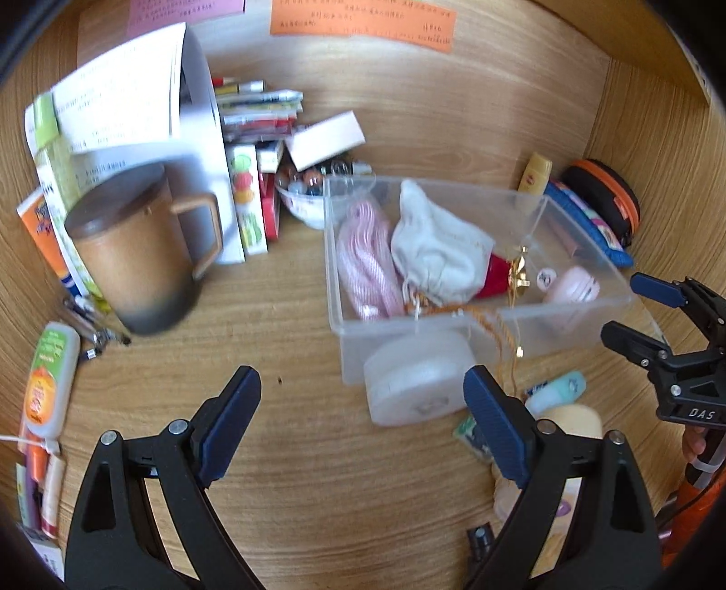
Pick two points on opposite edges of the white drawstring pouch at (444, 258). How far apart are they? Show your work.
True size: about 8.1 cm
Opposite edges: (396, 224), (483, 286)
Size in the image = sqrt((483 - 396)^2 + (286 - 224)^2) = 107 px
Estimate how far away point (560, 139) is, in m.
0.329
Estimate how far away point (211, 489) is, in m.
0.117
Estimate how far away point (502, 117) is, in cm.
30.3
